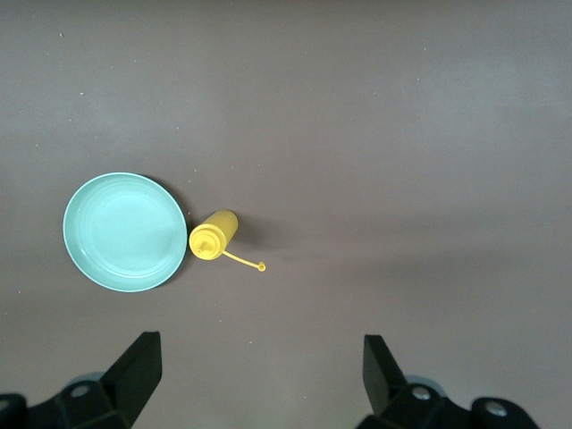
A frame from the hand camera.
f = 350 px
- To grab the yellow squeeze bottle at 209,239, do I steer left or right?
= left
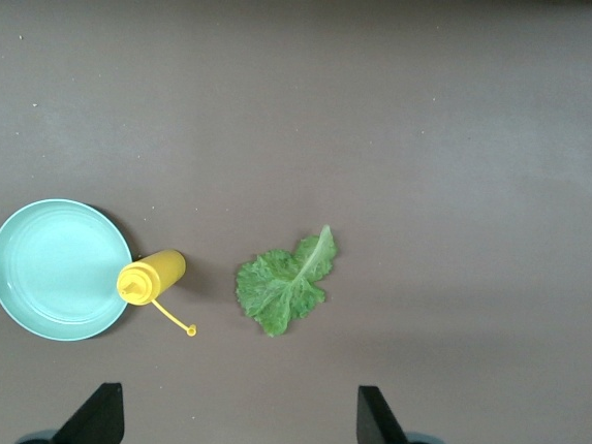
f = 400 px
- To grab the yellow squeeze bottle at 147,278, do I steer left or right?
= left
